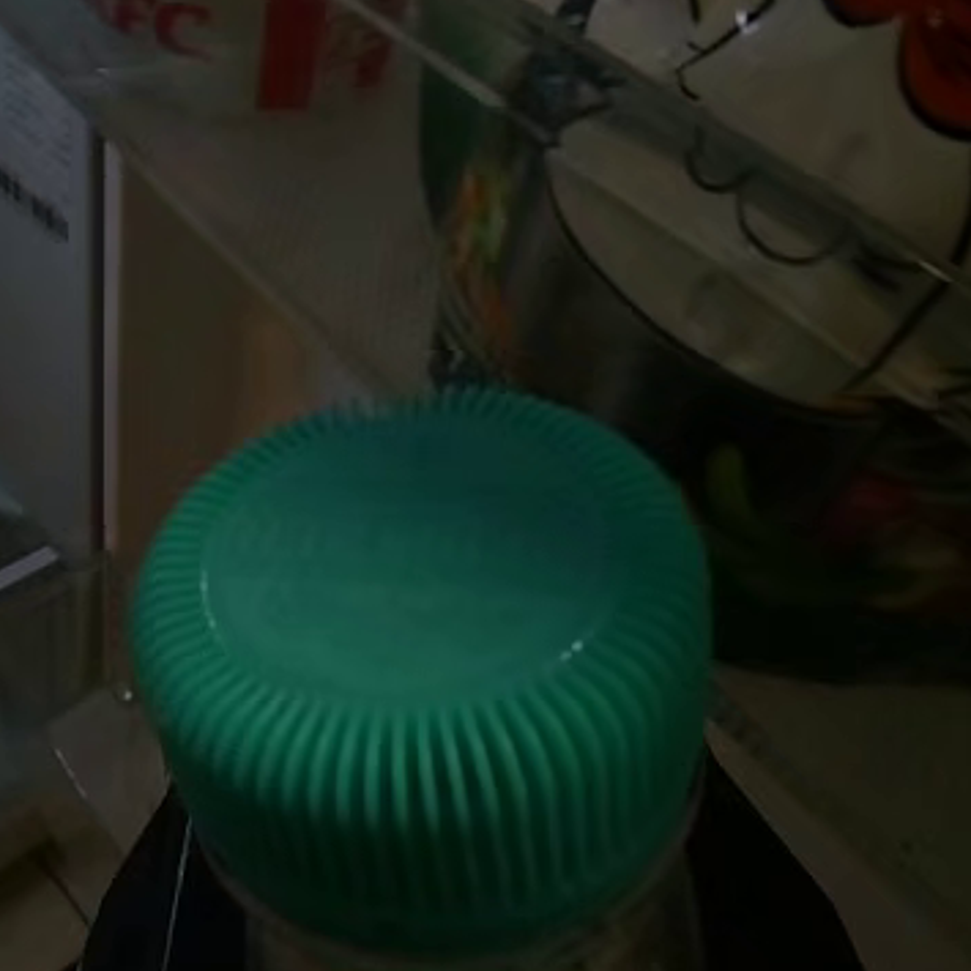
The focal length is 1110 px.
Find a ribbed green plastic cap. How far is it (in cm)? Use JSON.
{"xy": [419, 633], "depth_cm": 6.0}
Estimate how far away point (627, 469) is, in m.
0.07
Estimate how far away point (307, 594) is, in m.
0.06
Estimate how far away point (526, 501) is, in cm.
6.6
